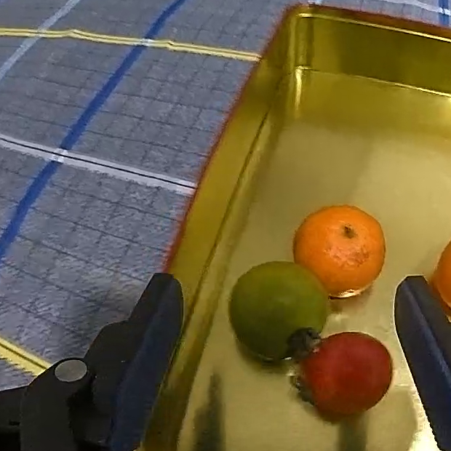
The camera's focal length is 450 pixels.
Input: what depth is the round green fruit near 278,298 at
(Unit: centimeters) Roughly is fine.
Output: From where the picture was taken, the round green fruit near 278,298 is about 15cm away.
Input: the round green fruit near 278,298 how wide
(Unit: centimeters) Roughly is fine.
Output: Side to side, the width of the round green fruit near 278,298 is about 4cm.
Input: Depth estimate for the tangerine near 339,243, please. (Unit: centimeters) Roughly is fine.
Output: The tangerine near 339,243 is at a depth of 17cm.
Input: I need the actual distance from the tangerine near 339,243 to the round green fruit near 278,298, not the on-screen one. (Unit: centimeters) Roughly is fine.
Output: The Euclidean distance from the tangerine near 339,243 to the round green fruit near 278,298 measures 3cm.
